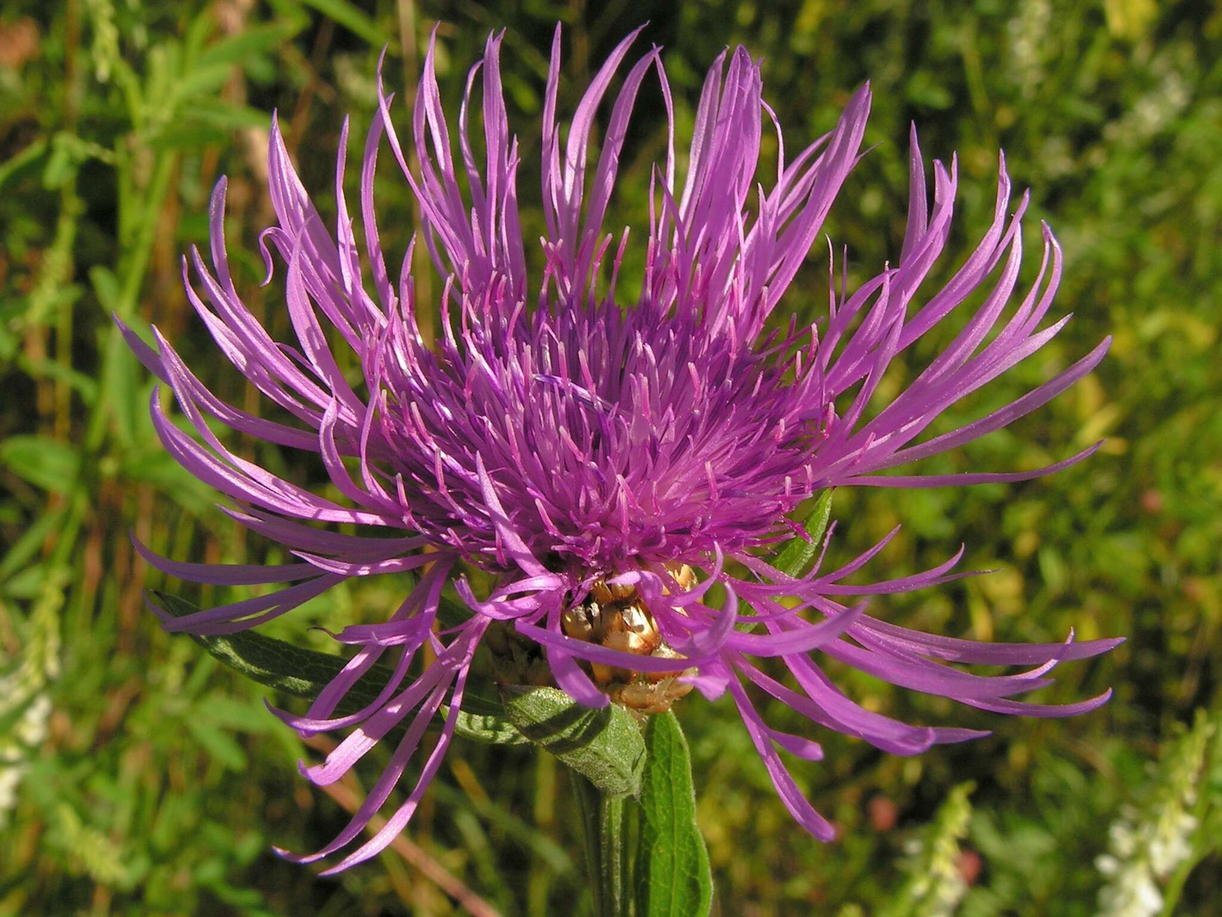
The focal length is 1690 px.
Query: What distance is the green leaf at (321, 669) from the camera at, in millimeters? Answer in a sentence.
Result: The green leaf at (321, 669) lies at roughly 79 mm from the camera.
